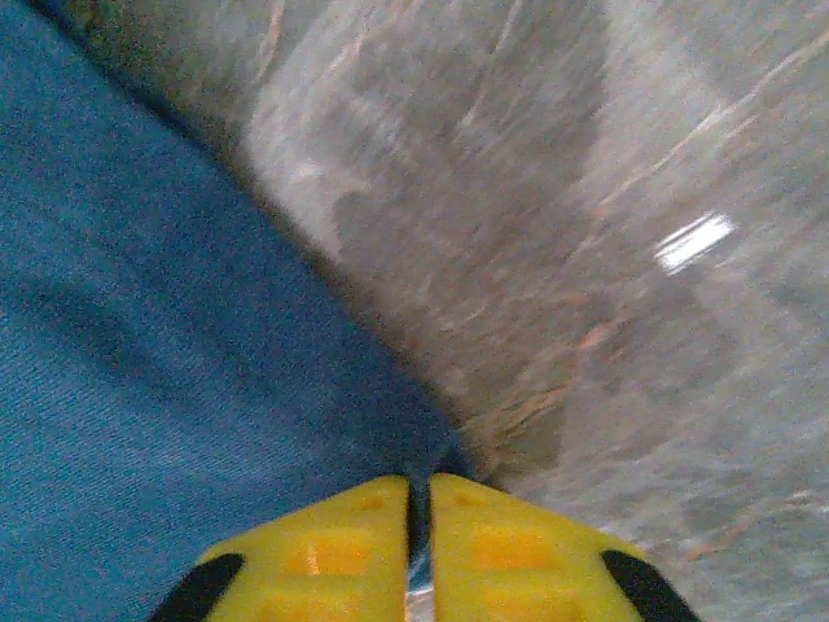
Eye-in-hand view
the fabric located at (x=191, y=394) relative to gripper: Left: 0.042 metres, then up: 0.019 metres, then forward: 0.006 metres.
